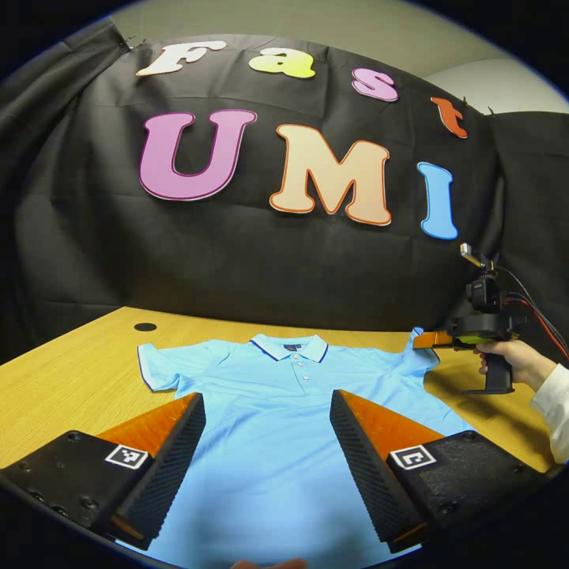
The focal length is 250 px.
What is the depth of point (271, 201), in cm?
59.9
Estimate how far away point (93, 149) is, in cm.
52.7
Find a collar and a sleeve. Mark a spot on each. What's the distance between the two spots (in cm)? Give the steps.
Collar: at (269, 344), depth ≈ 49.6 cm
Sleeve: at (171, 364), depth ≈ 35.4 cm
Gap across the image ≈ 15.1 cm
Depth gap = 49.6 - 35.4 = 14.2 cm
Straight-line distance = √(gap across the image² + depth gap²) = √(15.1² + 14.2²) = 20.7 cm
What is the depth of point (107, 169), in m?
0.553
